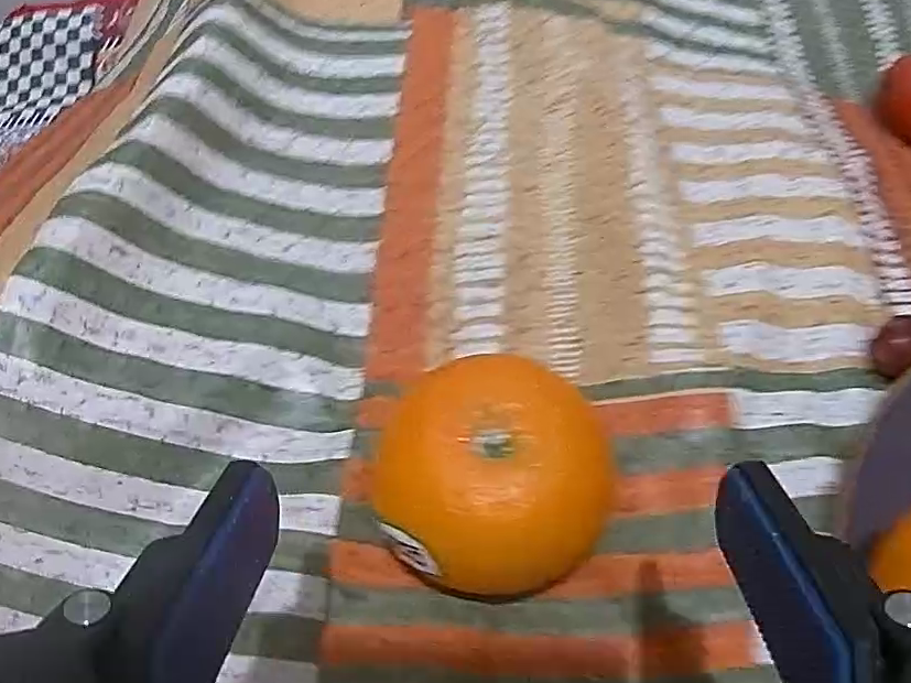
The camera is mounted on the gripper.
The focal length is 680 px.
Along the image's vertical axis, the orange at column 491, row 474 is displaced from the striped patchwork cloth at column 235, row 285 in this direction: down.
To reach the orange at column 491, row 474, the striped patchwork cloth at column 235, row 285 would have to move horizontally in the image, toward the right.
